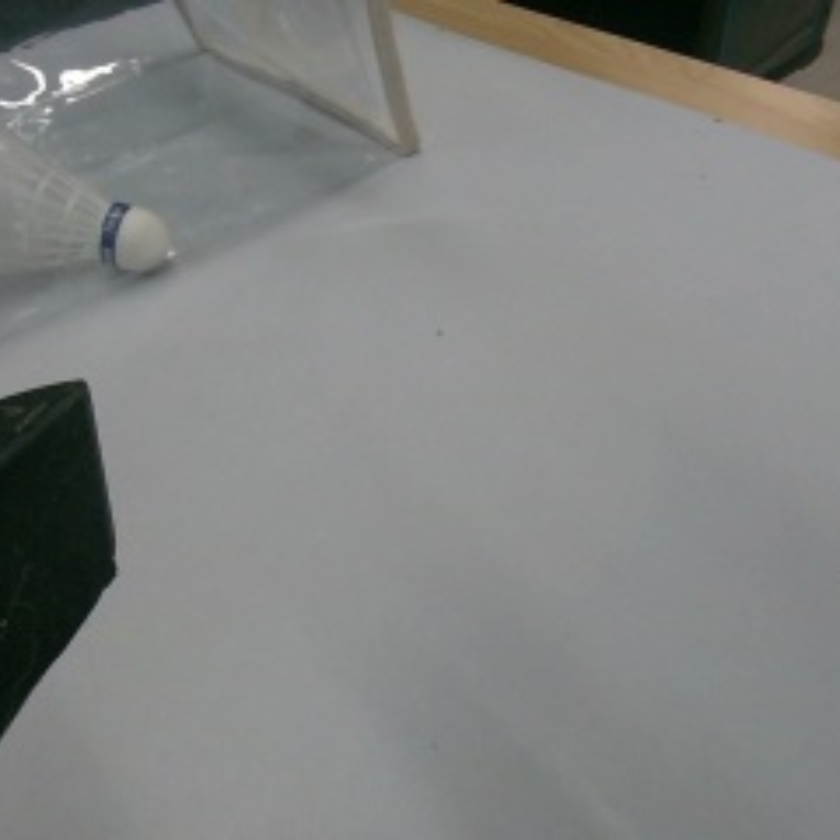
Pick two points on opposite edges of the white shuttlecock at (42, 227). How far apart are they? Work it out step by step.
Actual size ≈ 4.8 cm
Edge pixels: (17, 272), (73, 175)
Size in pixels = √((73 − 17)² + (272 − 175)²) = 112 px
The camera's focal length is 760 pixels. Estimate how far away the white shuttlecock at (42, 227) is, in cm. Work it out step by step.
Depth = focal length × actual size / size in pixels = 760 × 4.8 / 112 = 32.6 cm
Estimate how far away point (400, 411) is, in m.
0.252
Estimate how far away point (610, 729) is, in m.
0.176
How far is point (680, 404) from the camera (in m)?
0.246
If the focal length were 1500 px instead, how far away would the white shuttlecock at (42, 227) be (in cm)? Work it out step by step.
Depth = focal length × actual size / size in pixels = 1500 × 4.8 / 112 = 64.3 cm
